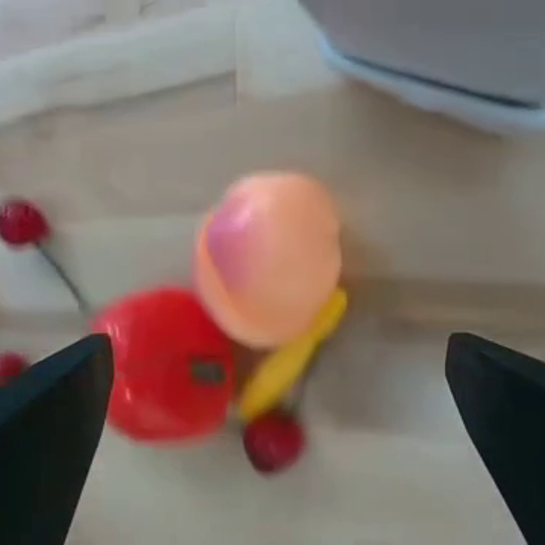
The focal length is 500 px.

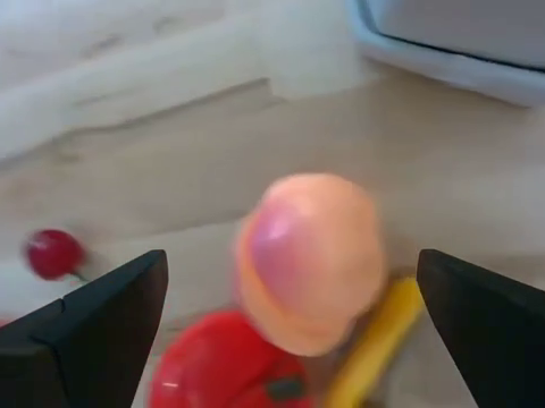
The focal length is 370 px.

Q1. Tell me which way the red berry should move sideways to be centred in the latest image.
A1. right

